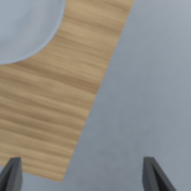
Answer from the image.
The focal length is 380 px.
> What's the distance from my viewpoint to the point at column 91, row 181? In inches, please. Return JSON.
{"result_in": 19.3}
> Camera-to-point at column 133, row 107 range? In inches, please. Return JSON.
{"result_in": 17.3}
> Compute the depth of the point at column 131, row 41 in camera coordinates. In inches, please. Return JSON.
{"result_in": 15.8}
> How far is the point at column 67, row 39 from where the picture was taken? In inches, please. Return JSON.
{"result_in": 15.6}
> Quick check: how far is the point at column 131, row 41 from the point at column 67, row 39? In inches, please. Return JSON.
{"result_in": 2.7}
> how far the point at column 133, row 107 from the point at column 91, row 181
In inches, please. Return JSON.
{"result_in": 4.6}
